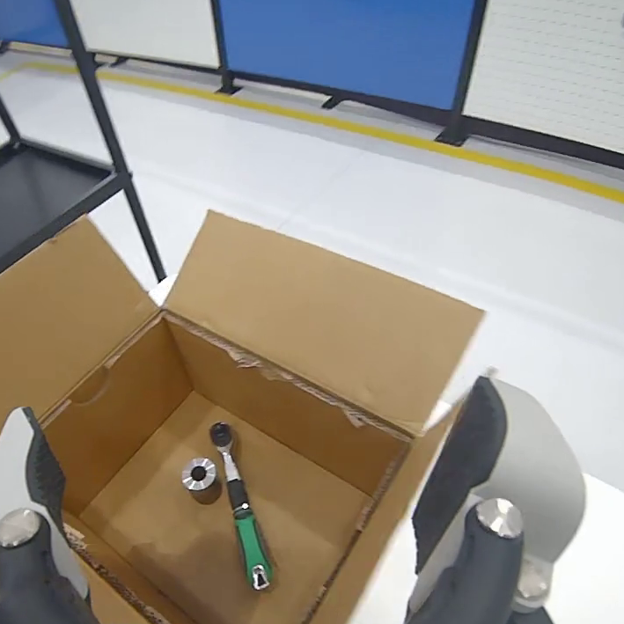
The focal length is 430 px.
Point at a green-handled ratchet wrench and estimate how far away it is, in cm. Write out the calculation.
Pixel: (240, 510)
Opposite edges: (214, 424), (265, 590)
Size in the image = √((265 − 214)² + (590 − 424)²) = 174 px
Physical size ≈ 18.6 cm
Distance from the camera = focal length × physical size ÷ size in the image = 430 × 18.6 ÷ 174 = 46.0 cm
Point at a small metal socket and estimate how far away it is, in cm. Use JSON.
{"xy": [201, 473], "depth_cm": 46.9}
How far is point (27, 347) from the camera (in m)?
0.398
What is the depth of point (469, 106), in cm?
204.7
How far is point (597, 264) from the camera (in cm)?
148.0
